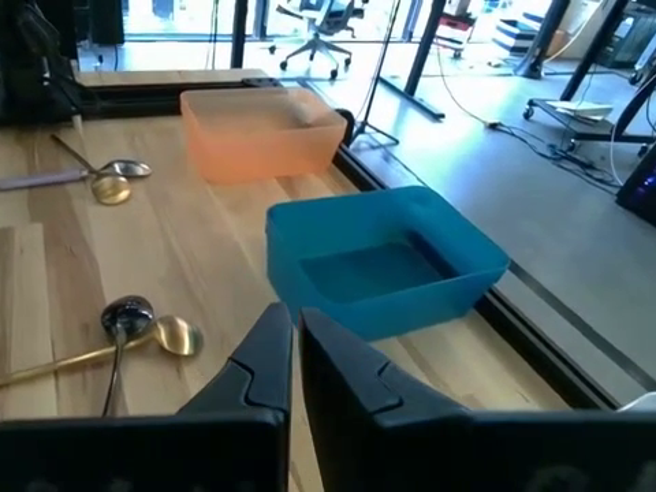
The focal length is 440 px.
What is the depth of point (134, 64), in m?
2.926
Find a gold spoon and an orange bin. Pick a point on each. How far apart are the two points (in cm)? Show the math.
Gold spoon: at (170, 330), depth ≈ 34.5 cm
Orange bin: at (264, 134), depth ≈ 50.9 cm
Difference in the image plane ≈ 20.7 cm
Depth difference = 50.9 - 34.5 = 16.4 cm
Straight-line distance = √(difference in the image plane² + depth difference²) = √(20.7² + 16.4²) = 26.4 cm
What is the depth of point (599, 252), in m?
2.030
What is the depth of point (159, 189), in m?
0.502
